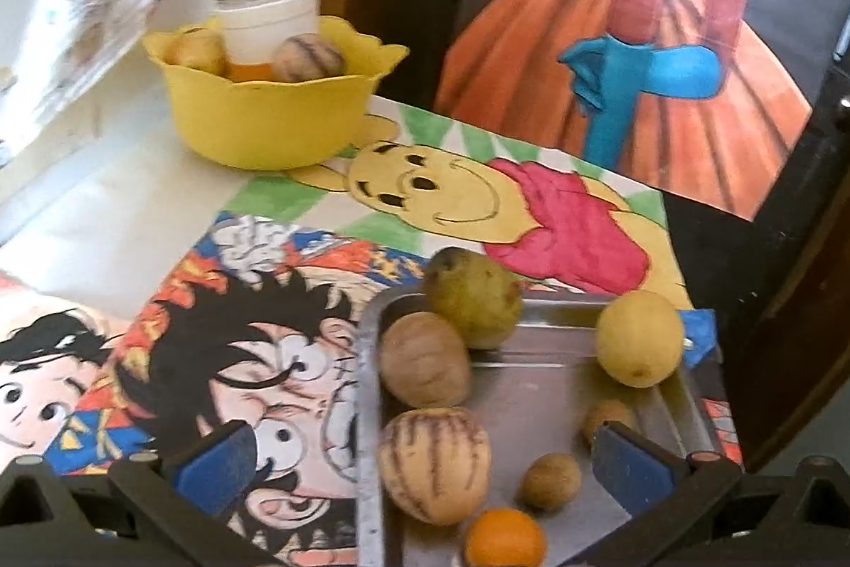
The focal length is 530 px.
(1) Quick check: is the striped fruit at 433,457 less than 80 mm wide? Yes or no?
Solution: Yes.
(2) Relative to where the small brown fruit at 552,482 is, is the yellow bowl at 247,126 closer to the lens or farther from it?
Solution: Farther.
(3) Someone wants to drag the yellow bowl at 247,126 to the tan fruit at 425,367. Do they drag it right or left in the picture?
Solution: Right.
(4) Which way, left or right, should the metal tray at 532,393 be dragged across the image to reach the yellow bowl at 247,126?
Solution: Left.
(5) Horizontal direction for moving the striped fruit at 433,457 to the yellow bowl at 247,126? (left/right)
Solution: Left.
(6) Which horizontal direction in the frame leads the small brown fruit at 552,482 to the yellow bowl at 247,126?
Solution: Left.
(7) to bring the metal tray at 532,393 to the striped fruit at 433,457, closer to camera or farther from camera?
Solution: Closer.
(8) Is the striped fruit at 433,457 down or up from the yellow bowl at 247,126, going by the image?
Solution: Down.
